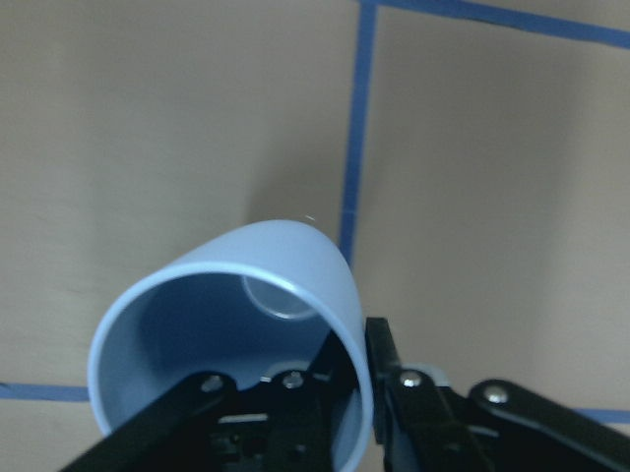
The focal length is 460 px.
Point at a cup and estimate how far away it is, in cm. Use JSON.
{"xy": [246, 307], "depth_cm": 22.6}
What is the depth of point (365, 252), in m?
0.268
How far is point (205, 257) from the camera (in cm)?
13.2
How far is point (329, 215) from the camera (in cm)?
25.9
